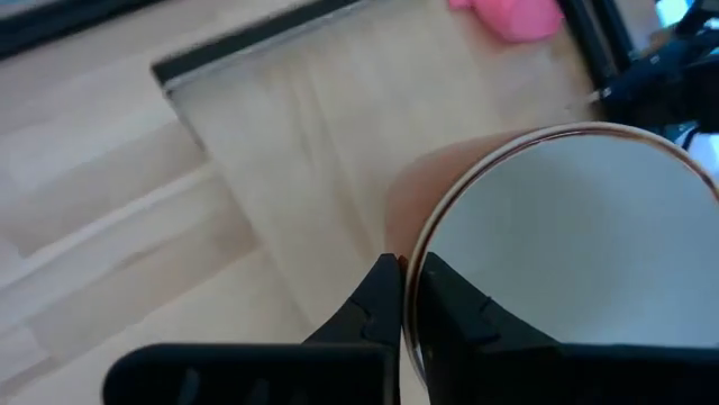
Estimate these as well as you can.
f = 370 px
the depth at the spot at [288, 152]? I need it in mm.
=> 227 millimeters
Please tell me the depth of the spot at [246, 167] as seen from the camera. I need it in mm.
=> 219 millimeters
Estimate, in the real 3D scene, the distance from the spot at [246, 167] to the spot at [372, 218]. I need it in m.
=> 0.087 meters
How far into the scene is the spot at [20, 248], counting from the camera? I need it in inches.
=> 11.5 inches
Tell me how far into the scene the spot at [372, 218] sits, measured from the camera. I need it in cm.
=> 24.4 centimeters
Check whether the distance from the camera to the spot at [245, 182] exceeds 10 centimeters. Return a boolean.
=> true
